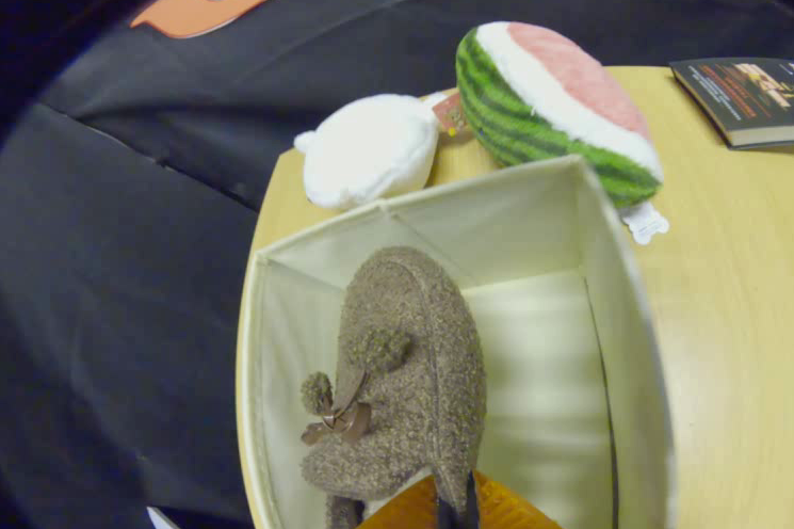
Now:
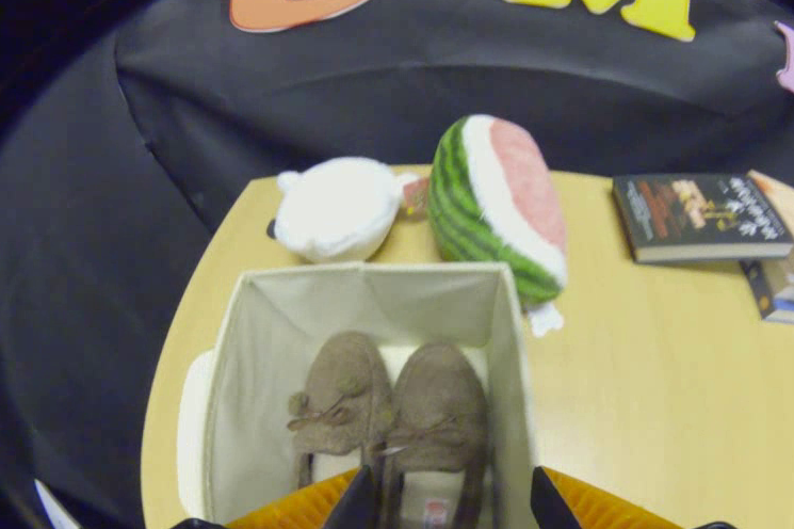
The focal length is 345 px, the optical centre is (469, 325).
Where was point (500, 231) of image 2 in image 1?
[561, 125]
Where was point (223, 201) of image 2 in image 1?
[261, 182]
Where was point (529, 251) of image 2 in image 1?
[604, 142]
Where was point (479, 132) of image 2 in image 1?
[496, 34]
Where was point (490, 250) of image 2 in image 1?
[557, 148]
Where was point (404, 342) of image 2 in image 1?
[473, 283]
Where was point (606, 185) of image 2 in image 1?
[665, 72]
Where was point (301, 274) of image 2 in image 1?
[316, 235]
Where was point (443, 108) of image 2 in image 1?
[450, 30]
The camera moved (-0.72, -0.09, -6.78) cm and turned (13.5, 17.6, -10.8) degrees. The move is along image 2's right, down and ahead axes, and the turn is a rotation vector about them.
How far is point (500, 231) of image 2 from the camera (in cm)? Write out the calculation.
Match in image 1: (561, 125)
Lens distortion: too large to triangulate
Estimated depth ≈ 31.0 cm
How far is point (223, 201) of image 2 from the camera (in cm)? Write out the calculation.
Match in image 1: (261, 182)
Lens distortion: too large to triangulate
Estimated depth ≈ 64.6 cm
